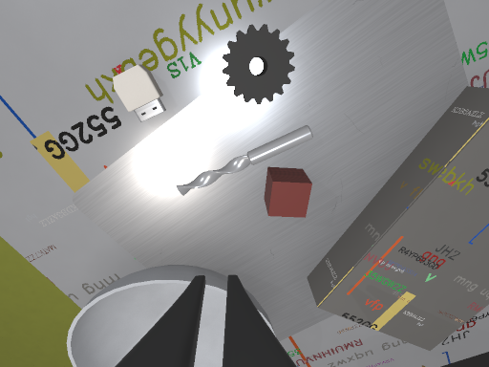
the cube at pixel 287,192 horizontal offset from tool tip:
right by 4.3 cm
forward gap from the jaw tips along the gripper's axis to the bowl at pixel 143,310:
11.1 cm
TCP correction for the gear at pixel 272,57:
right by 2.9 cm, up by 7.7 cm
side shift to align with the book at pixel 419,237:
right by 14.9 cm
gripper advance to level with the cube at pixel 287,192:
9.3 cm
